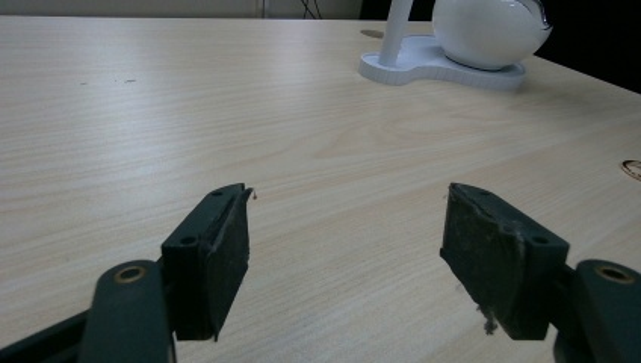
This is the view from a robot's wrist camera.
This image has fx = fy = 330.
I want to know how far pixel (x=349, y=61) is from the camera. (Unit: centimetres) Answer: 39.1 centimetres.
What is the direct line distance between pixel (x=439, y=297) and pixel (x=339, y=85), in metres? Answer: ~0.235 metres
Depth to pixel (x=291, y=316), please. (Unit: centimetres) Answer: Around 13.1 centimetres.
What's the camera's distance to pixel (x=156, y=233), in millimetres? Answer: 153 millimetres from the camera.
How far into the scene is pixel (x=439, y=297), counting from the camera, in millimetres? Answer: Roughly 148 millimetres from the viewpoint.
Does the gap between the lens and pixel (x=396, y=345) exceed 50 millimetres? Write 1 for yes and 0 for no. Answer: 1
